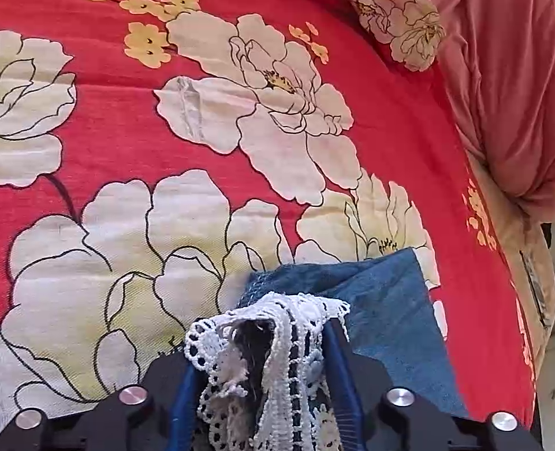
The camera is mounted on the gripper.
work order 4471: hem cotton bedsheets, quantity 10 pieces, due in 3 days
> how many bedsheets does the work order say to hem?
the work order says to hem 10 pieces.
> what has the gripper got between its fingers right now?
it's pinching a piece of white lacy trim with a holey, crocheted look.
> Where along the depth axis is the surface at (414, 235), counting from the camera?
around 26.8 cm
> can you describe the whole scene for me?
a two-fingered gripper is reaching over a bright red cloth printed with big cream flowers and small yellow ones. it has some white lace in its grip, with a folded piece of blue fabric right behind it. pink fabric hangs in folds off to the upper right.
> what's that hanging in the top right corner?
it's a bunch of pinkish fabric hanging in folds, maybe a curtain or a cover.
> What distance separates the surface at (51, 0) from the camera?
around 14.3 cm
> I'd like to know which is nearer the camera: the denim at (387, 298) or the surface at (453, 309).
the denim at (387, 298)
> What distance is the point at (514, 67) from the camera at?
around 42.4 cm
